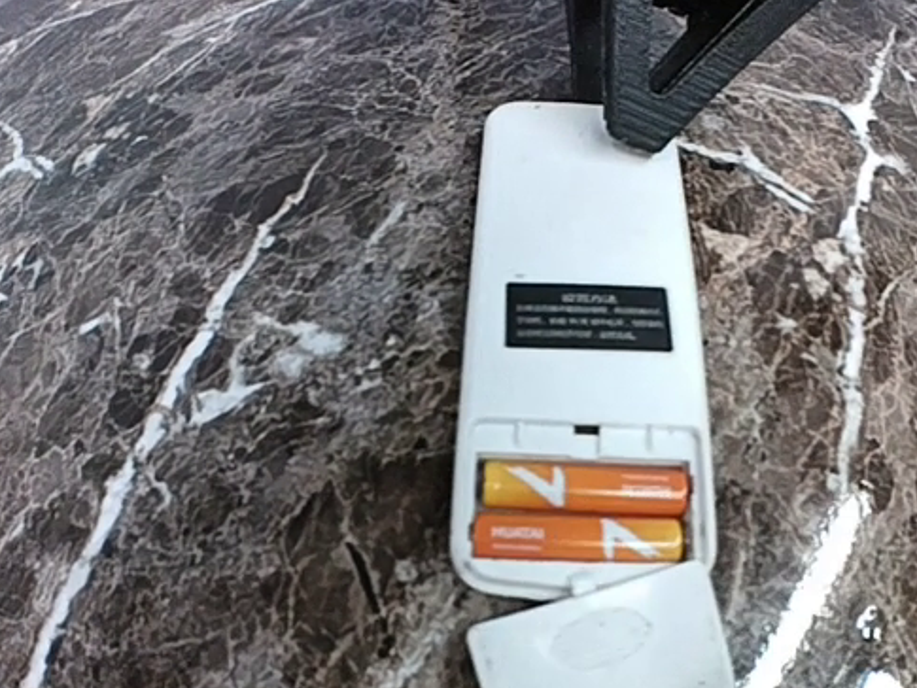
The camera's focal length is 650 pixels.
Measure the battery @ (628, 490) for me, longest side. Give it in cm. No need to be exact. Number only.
4

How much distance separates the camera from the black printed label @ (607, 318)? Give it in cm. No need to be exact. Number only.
14

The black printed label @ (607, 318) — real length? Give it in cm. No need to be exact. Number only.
4

